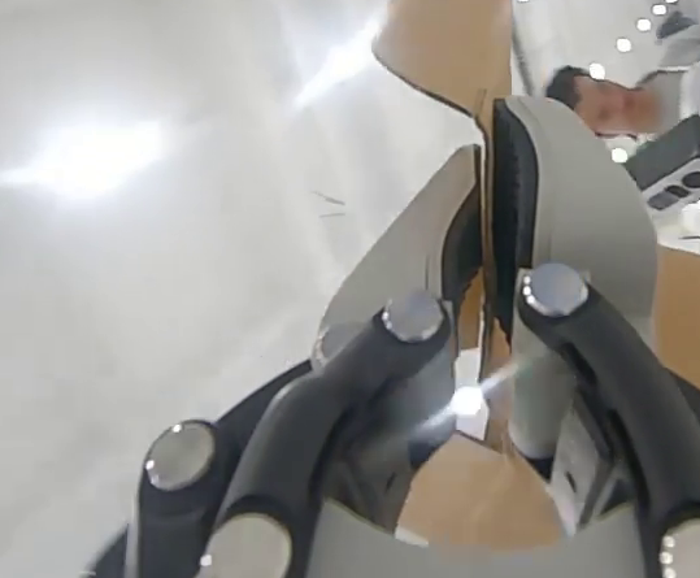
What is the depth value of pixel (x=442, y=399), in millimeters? 90 millimeters
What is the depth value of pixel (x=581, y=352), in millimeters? 77 millimeters
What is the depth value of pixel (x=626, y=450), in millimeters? 70 millimeters
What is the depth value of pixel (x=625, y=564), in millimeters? 62 millimeters
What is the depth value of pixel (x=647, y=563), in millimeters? 61 millimeters
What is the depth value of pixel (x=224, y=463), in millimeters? 81 millimeters
